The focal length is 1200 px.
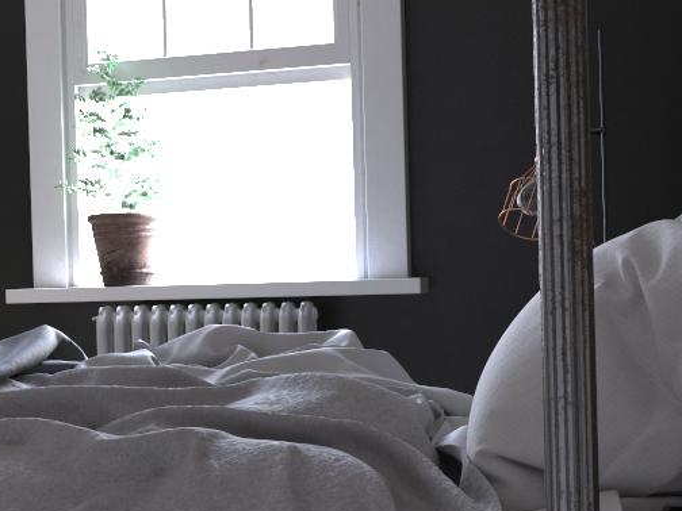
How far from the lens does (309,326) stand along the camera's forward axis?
5372 mm

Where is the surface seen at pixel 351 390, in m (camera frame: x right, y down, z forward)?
(0.02, 0.23, 2.07)

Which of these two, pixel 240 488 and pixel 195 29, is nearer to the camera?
pixel 240 488

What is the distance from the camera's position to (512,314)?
5.50 meters

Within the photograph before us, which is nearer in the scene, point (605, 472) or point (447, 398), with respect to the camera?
point (605, 472)

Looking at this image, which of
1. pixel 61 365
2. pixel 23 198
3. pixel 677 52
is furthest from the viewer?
pixel 23 198

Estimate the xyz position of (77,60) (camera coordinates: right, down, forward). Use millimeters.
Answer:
(-1284, -956, 5795)

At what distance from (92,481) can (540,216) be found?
1.05 meters

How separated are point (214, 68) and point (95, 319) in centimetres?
132

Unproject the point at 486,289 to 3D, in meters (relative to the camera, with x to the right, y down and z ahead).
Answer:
(0.65, 0.16, 5.52)

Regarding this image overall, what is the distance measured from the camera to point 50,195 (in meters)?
5.78

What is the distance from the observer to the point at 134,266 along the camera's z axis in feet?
18.2

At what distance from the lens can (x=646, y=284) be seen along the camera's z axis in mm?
1623

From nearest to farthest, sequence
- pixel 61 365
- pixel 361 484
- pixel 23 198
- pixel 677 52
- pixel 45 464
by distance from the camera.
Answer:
1. pixel 361 484
2. pixel 45 464
3. pixel 61 365
4. pixel 677 52
5. pixel 23 198

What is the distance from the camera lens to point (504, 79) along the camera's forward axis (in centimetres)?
552

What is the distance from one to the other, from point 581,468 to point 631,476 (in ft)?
2.87

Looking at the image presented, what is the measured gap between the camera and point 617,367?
1.64 metres

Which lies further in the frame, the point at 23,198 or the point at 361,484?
the point at 23,198

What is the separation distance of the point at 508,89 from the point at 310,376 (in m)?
3.57

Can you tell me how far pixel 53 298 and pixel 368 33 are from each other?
75.5 inches

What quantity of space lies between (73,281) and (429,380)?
1783 millimetres

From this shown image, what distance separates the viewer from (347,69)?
5.59m

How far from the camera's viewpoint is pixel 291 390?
7.09 ft
